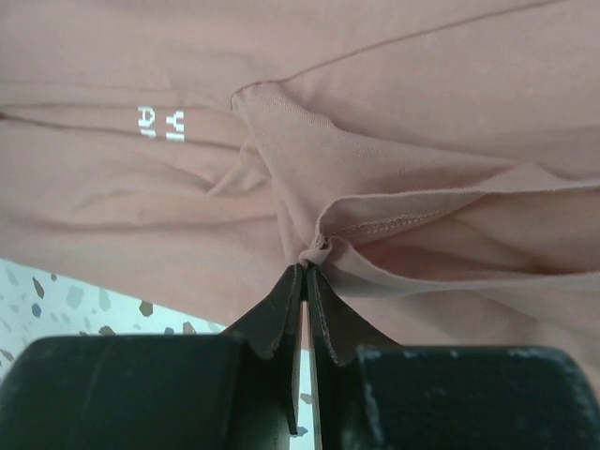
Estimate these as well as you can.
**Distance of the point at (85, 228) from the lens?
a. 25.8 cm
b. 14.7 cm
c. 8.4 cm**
a.

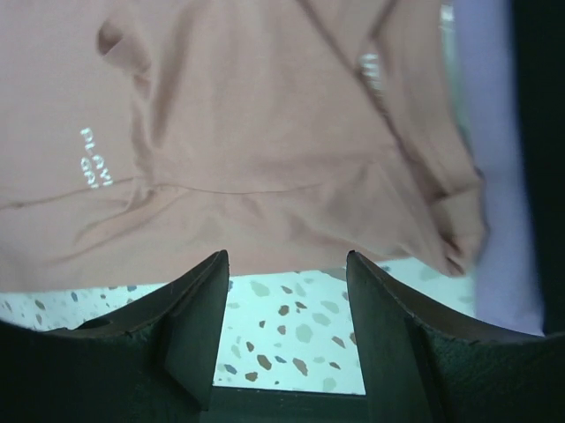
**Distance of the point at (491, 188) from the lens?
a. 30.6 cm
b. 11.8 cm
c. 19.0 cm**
c.

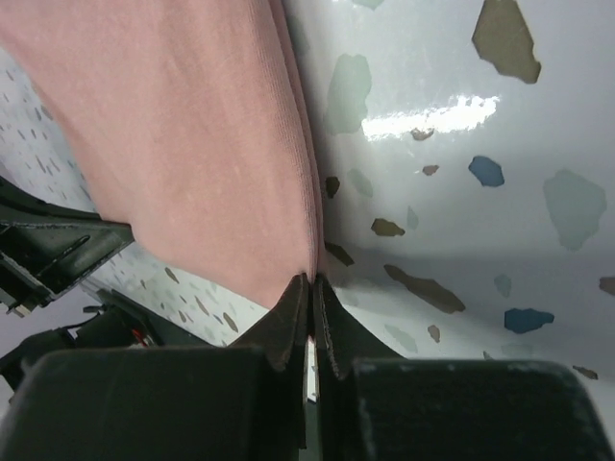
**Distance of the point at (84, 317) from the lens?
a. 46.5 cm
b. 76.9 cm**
b.

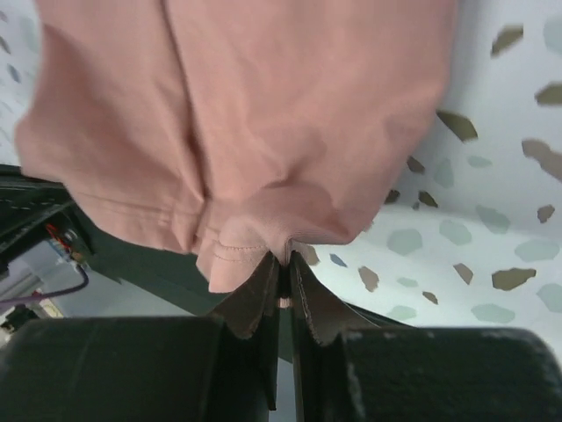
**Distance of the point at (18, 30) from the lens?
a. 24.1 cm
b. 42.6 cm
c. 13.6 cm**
a.

